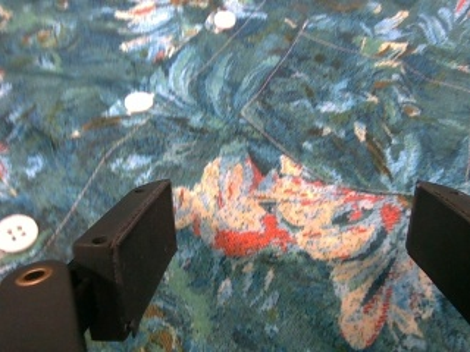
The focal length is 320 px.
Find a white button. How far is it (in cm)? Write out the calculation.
Position in the image: (15, 233)
Endpoints: (14, 214), (14, 253)
Apparent span = 253 - 214 = 39 px
Real span: about 1.6 cm
Distance = focal length * real span / apparent span = 320 * 1.6 / 39 = 13.1 cm
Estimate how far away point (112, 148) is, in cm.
14.3
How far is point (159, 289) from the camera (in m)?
0.11
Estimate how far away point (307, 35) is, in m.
0.19
